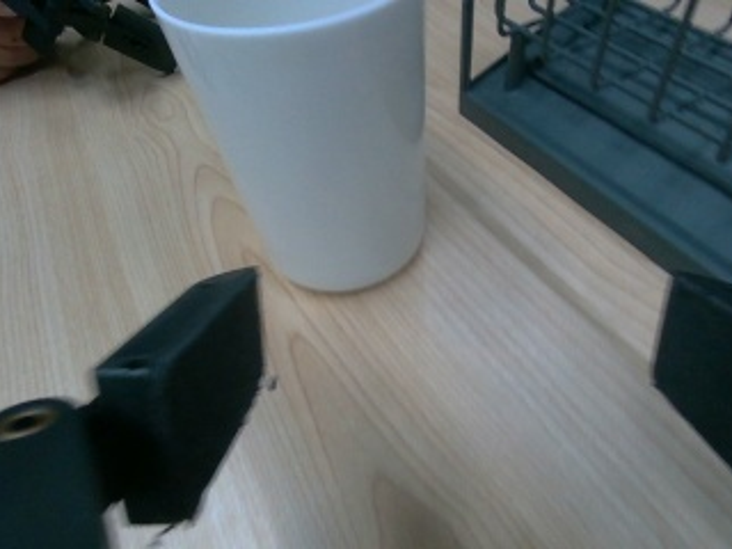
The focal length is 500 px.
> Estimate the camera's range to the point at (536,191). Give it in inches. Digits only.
8.4
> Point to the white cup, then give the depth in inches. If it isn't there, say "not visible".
(307,138), 5.2 inches
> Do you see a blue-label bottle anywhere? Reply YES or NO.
NO
